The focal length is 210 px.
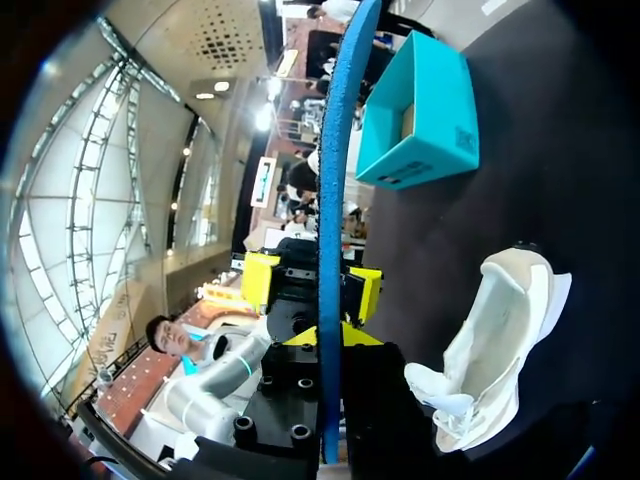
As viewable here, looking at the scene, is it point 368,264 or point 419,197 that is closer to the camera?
point 419,197

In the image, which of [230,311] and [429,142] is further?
[230,311]

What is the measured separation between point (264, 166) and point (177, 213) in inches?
121.67

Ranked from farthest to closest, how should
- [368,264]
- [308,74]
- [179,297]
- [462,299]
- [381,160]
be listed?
1. [179,297]
2. [308,74]
3. [368,264]
4. [381,160]
5. [462,299]

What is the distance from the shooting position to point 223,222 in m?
6.34

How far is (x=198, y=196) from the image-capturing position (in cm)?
536.8

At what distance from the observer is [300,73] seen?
4.20 metres

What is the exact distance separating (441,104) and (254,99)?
21.448 ft

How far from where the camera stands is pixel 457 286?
12.50 inches

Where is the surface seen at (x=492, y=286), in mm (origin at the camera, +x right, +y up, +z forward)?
(162, -41, 169)

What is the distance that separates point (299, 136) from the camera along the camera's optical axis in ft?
18.08

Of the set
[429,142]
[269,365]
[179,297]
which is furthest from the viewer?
[179,297]

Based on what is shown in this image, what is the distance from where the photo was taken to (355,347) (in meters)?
0.09

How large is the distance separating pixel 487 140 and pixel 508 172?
0.08 m

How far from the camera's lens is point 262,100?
478.1 centimetres

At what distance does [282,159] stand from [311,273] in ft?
21.80

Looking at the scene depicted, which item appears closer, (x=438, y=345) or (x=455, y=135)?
(x=455, y=135)

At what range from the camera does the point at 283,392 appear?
0.06 meters

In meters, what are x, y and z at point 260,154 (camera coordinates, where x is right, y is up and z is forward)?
(-2.320, 2.882, 5.904)

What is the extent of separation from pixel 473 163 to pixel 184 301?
6.97 m

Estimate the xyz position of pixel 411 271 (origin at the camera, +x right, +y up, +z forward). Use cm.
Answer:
(18.7, -6.2, 48.6)

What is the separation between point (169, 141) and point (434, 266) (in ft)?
21.41

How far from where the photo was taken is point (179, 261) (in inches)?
198.16
